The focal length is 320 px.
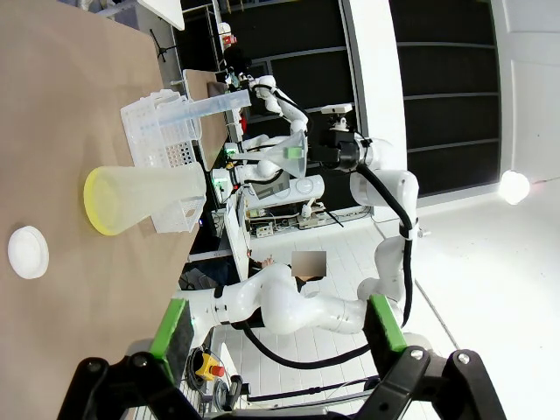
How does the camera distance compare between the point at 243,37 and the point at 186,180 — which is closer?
the point at 186,180

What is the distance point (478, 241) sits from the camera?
379.3cm

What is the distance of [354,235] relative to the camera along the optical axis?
4643 millimetres

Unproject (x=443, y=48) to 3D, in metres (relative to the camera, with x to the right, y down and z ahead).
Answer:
(2.511, -2.544, 3.920)

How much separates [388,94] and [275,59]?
5.482ft

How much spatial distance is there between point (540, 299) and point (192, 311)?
376.0 centimetres

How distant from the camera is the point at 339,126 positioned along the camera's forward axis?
0.691m

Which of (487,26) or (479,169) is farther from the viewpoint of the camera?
(479,169)

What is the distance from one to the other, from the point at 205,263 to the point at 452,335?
96.58 inches

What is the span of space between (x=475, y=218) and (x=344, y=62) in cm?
309.5

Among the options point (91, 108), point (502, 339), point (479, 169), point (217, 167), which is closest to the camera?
point (91, 108)

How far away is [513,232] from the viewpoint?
12.391 ft

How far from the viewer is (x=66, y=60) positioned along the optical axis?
13.61 inches

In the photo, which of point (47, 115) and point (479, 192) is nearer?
point (47, 115)

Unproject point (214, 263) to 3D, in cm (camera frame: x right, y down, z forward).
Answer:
(-51.3, 39.1, 249.4)

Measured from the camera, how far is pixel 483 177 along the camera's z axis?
193.70 inches

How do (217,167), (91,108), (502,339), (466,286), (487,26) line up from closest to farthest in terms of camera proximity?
(91,108) → (217,167) → (502,339) → (466,286) → (487,26)

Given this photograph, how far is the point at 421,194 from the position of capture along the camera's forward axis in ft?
16.380

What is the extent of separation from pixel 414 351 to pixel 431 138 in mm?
5230

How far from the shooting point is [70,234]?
335 mm

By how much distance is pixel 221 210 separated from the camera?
6.500 ft

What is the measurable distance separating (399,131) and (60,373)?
4.797 meters

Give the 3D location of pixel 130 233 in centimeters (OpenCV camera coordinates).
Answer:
(-25.5, 3.1, 50.7)
